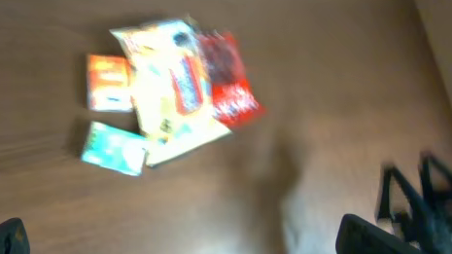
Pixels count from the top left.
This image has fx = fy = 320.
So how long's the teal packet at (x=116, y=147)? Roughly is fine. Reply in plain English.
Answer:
3 inches end to end.
